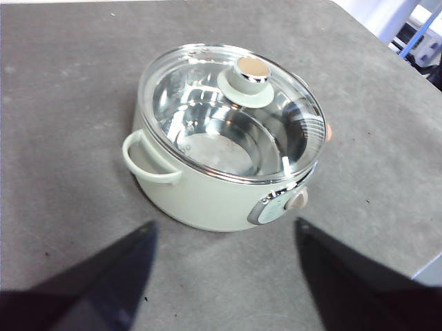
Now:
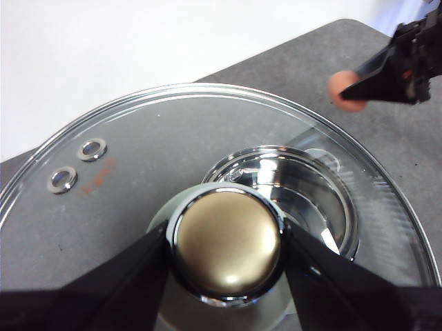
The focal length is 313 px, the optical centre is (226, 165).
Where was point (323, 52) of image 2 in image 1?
[301, 18]
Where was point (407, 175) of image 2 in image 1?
[360, 140]
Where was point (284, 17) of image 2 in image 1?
out of view
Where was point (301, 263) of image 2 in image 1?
on the gripper
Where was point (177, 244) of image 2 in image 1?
moved
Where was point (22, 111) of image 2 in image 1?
out of view
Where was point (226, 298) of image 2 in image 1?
moved
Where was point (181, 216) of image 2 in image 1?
moved
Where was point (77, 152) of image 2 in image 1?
out of view
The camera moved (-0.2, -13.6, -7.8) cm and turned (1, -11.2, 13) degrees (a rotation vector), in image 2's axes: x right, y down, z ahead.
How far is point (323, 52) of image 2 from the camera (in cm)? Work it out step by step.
Match in image 1: (301, 18)
Lens distortion: small
Without the rotation = (301, 18) rotated by (-1, 11.2, -13) degrees = (331, -4)
Parallax in y = -4 - 52 = -56 px
Pixels from centre = -4 - 165 = -169 px
Depth = (focal length * move down - pixels from centre * move ahead) / parallax = (313 * (-13.6) - (-169) * (-7.8)) / (-56) = (-4256.8 - 1318.2) / (-56) = -5575 / (-56) = 99.6 cm
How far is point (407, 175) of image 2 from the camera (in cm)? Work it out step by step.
Match in image 1: (360, 140)
Lens distortion: small
Without the rotation = (360, 140) rotated by (-1, 11.2, -13) degrees = (429, 103)
Parallax in y = 103 - 175 = -72 px
Pixels from centre = 103 - 165 = -62 px
Depth = (focal length * move down - pixels from centre * move ahead) / parallax = (313 * (-13.6) - (-62) * (-7.8)) / (-72) = (-4256.8 - 483.6) / (-72) = -4740.4 / (-72) = 65.8 cm
